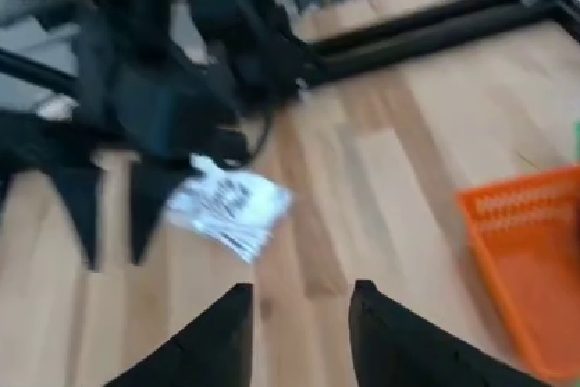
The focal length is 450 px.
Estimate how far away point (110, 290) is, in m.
0.46
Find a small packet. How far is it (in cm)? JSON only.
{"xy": [228, 203], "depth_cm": 47.6}
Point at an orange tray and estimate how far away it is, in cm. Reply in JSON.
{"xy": [579, 336], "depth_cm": 32.7}
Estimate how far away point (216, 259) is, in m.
0.45
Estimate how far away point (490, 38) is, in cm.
54.3
